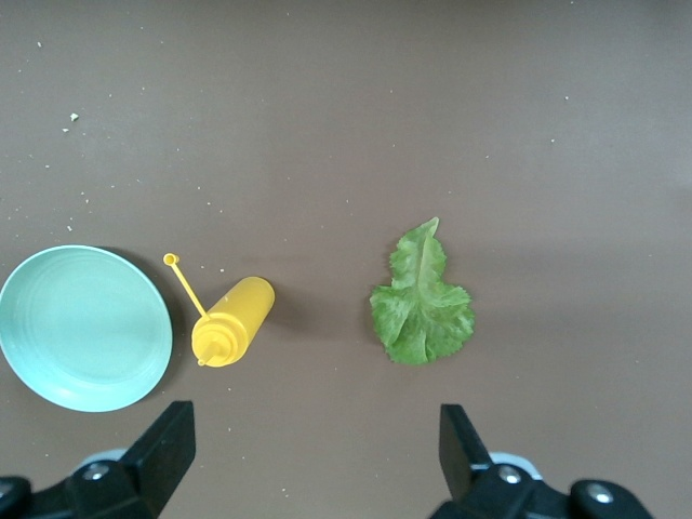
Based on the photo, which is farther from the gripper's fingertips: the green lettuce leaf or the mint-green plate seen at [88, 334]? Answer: The mint-green plate.
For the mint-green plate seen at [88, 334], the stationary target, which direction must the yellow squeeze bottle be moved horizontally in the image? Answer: Left.
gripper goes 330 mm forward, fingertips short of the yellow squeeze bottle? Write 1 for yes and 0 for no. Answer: 0
